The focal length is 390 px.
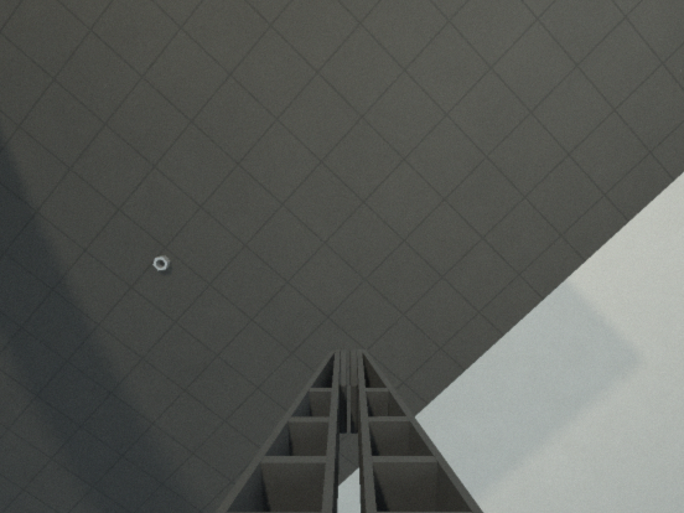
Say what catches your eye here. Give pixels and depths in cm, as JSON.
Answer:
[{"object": "nut", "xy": [157, 264], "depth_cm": 39.5}]

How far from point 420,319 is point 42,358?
1.323 feet

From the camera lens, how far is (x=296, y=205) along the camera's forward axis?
15.13 inches

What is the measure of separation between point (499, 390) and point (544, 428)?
0.805 ft

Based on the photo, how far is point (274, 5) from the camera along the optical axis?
0.34 meters

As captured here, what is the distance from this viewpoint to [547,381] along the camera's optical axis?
144.4cm

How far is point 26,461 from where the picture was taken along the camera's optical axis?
454 mm

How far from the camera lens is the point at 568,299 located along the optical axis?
1.37 m

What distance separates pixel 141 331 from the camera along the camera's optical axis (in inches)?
16.38

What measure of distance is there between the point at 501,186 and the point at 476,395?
127.5 cm

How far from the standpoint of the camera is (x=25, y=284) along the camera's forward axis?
403 millimetres

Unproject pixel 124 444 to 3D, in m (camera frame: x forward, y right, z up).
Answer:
(0.449, -0.244, -0.211)

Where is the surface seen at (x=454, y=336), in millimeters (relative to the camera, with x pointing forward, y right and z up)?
(418, 121, -85)

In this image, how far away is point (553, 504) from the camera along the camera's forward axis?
1.58m

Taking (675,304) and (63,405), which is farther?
(675,304)

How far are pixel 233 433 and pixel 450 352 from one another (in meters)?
0.26
